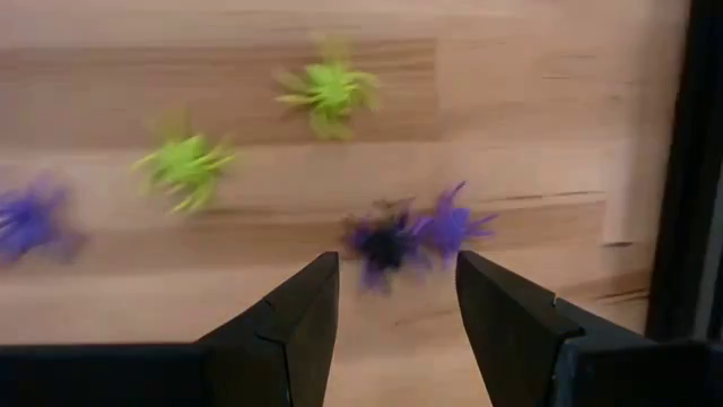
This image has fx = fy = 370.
- When swapping the green spider at (186, 163) and the purple spider at (31, 231), which object travels toward the left of the frame: the green spider at (186, 163) or the purple spider at (31, 231)?
= the green spider
- If a bug swapped left and right in a detector, which object would it wrongly call the right one, the green spider at (186, 163) or the purple spider at (31, 231)?
= the purple spider
